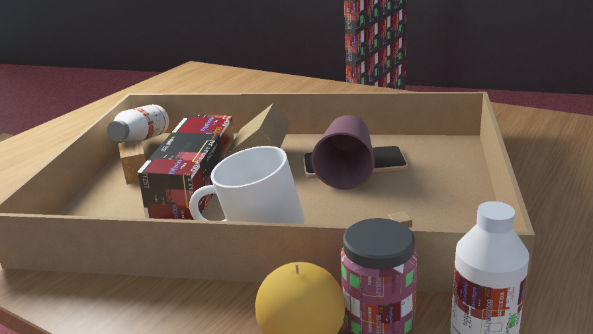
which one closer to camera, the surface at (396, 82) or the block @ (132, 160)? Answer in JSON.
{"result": "block @ (132, 160)"}

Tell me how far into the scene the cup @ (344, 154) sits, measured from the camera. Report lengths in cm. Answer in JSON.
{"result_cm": 88.3}

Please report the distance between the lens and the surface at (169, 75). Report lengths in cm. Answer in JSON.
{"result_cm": 134.8}

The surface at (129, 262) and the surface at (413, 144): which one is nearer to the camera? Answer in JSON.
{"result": "surface at (129, 262)"}

